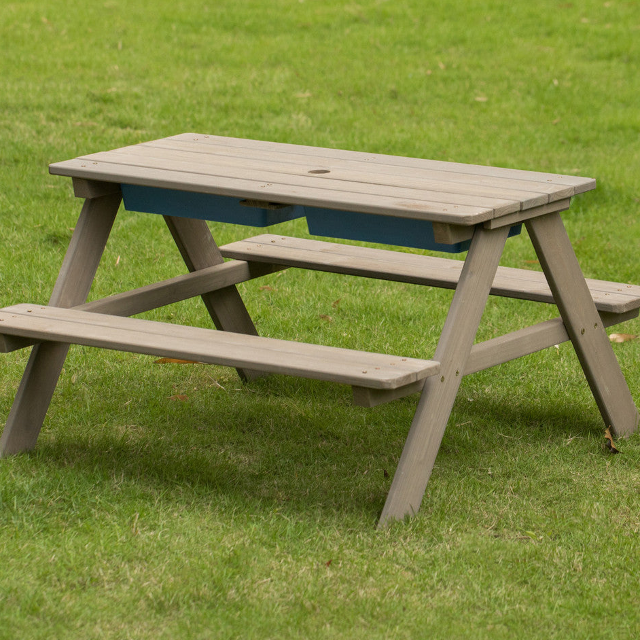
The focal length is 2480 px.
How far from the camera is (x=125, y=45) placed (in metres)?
19.4

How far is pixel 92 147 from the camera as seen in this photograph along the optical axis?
1540cm

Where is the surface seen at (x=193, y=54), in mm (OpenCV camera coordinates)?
(-977, -2050, 19106)

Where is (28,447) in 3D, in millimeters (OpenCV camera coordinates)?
(-966, 422, 8227)

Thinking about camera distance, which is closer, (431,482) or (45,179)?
(431,482)

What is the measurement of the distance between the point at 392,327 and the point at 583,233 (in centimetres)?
284

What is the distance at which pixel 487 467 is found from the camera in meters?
8.24

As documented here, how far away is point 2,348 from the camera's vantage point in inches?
308

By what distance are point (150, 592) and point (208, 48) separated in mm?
13271

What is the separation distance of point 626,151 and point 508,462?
7.98 metres

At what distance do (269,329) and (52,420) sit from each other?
2124 mm

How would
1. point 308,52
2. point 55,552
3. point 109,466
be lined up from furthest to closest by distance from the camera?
1. point 308,52
2. point 109,466
3. point 55,552

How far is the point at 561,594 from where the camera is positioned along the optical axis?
21.7 ft

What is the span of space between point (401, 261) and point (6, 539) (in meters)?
2.72

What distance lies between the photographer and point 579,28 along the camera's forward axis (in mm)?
20540

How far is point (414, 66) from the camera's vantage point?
747 inches

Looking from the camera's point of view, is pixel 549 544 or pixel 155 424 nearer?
pixel 549 544

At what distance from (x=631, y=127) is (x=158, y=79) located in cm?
349

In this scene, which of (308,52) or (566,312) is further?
(308,52)

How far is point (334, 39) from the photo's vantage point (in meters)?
20.0

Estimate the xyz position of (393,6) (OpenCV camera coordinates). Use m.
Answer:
(0.64, -2.74, 21.64)

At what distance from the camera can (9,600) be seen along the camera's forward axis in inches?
249

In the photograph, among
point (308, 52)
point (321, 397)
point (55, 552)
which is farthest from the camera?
point (308, 52)
